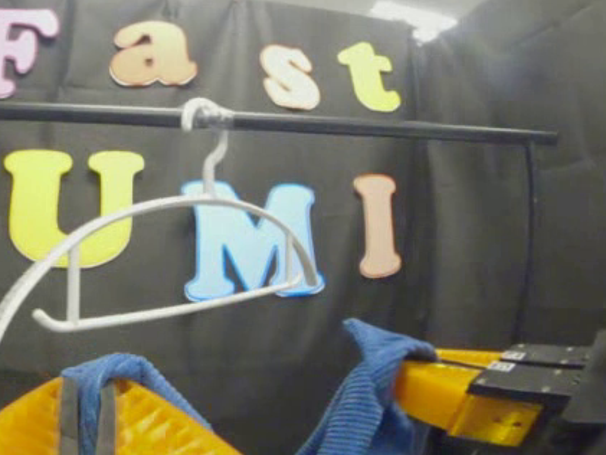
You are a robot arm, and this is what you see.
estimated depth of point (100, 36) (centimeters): 115.5
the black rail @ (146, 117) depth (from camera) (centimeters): 39.6
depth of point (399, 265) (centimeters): 130.7
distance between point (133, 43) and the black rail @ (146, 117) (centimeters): 99.8
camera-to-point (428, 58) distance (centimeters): 135.7
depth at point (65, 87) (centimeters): 108.0
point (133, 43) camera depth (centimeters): 119.3
